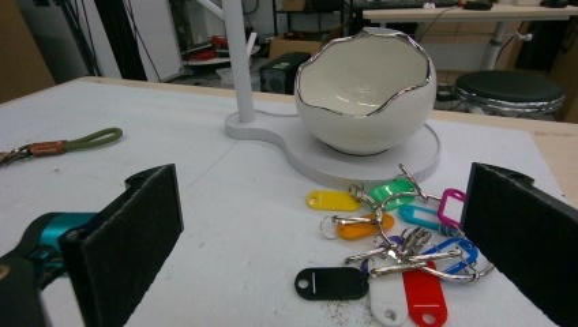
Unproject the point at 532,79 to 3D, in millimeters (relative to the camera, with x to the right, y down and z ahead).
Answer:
(847, -290, 1022)

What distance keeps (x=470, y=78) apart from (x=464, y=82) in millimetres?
58

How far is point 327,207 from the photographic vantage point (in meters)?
0.25

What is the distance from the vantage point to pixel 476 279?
18.4cm

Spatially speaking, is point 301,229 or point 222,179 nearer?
point 301,229

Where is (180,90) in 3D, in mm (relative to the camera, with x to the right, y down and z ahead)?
(-201, -135, 550)

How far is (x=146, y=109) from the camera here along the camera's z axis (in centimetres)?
46.5

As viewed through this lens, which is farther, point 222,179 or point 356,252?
point 222,179

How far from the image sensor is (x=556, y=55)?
198.8 cm

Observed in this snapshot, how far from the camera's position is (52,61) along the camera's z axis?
6.690 feet

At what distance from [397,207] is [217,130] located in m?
0.25

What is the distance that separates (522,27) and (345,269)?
2420mm

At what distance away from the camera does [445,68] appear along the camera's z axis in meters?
2.18

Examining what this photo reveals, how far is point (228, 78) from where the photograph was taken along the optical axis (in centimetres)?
272.5

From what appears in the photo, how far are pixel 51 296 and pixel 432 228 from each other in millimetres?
276

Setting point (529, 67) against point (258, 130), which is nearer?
point (258, 130)

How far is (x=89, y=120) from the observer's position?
44.3 centimetres
